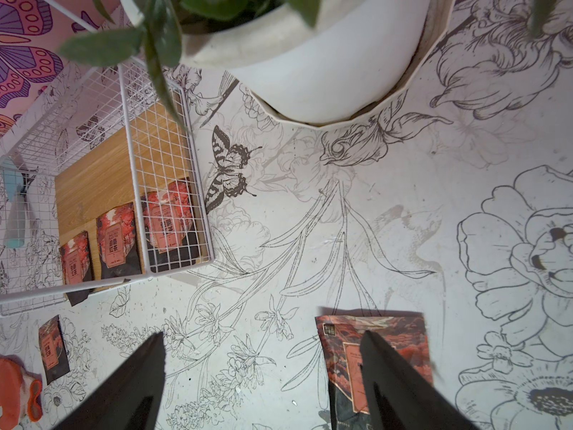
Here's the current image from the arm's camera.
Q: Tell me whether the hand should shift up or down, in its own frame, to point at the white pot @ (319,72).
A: up
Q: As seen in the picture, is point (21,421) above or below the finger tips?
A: below
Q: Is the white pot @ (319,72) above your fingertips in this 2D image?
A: yes
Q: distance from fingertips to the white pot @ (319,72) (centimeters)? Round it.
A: 12 cm
